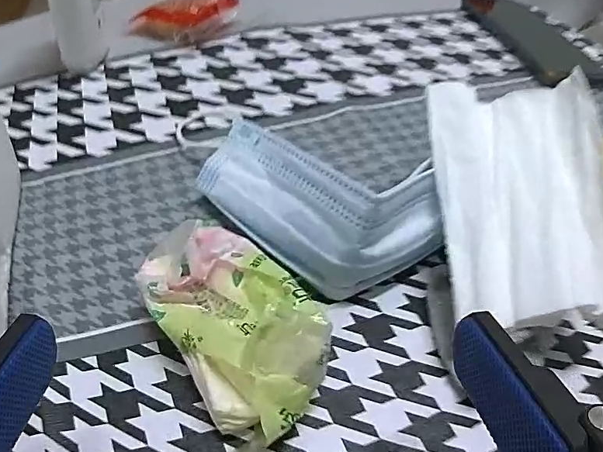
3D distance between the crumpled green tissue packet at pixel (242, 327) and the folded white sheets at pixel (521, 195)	11.8cm.
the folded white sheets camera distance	16.6cm.
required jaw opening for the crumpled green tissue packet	4.5cm.
